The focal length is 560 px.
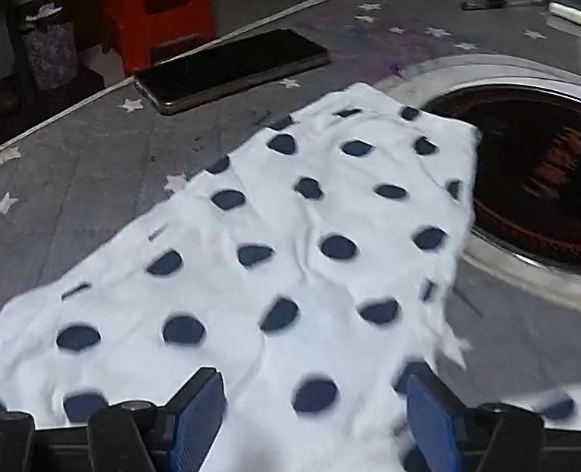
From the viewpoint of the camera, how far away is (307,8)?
0.60 m

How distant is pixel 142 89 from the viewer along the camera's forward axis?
45.6cm

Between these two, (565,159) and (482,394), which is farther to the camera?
(565,159)

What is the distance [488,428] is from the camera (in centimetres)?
9.2

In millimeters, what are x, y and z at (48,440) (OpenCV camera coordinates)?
(-40, 34, 83)

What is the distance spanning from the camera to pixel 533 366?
10.05 inches

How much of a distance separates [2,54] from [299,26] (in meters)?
1.52

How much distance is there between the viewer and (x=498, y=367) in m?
0.26

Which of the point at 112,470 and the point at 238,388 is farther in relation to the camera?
the point at 238,388

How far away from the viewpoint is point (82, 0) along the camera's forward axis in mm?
1900

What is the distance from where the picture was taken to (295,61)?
0.47 metres

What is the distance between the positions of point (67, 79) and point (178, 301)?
1670 millimetres

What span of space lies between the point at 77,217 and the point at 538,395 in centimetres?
28.6

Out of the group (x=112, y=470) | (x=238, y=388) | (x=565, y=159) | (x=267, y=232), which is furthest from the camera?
(x=565, y=159)

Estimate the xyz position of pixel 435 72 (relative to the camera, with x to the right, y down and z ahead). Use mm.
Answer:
(131, -149, 484)

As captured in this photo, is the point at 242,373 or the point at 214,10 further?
the point at 214,10

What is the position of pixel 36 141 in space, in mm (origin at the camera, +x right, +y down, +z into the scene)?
(-202, -75, 413)

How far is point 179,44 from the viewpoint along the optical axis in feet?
6.48

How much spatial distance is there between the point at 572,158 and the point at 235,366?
303 millimetres

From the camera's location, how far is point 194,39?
1.99m

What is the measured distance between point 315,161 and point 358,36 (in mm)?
233

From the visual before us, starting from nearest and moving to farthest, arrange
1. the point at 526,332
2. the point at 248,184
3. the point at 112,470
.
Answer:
the point at 112,470 → the point at 526,332 → the point at 248,184

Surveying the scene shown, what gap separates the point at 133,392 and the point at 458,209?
21.3cm
